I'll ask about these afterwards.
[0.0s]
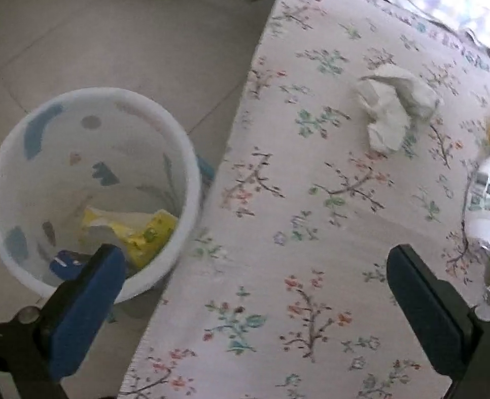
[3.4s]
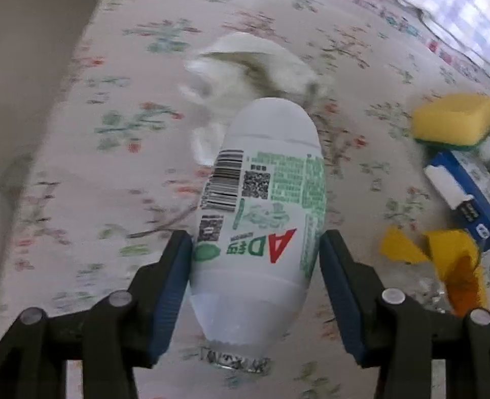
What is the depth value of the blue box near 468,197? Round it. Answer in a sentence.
I'd estimate 19 cm.
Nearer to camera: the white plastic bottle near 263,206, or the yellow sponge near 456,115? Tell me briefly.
Should be the white plastic bottle.
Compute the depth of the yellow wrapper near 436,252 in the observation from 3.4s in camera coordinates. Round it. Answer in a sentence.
It's 19 cm away.
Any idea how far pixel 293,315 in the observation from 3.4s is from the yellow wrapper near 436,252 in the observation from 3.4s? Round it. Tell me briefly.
About 14 cm apart.
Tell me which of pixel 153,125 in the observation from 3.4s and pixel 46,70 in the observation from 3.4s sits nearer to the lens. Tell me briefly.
Going with pixel 153,125 in the observation from 3.4s.
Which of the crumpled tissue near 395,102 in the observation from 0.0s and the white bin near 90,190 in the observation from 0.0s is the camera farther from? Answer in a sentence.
The white bin is farther.
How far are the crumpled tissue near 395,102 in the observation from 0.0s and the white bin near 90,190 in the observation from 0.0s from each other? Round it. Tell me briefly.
Just about 36 cm.
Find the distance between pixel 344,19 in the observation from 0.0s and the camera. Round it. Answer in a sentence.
It's 32 cm away.
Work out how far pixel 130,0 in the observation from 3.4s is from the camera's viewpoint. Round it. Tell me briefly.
Somewhere near 21 cm.
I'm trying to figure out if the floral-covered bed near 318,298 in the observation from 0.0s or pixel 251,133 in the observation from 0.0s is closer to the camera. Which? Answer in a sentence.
I'd say the floral-covered bed near 318,298 in the observation from 0.0s.
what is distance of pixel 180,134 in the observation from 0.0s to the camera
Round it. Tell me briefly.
24 cm from the camera.
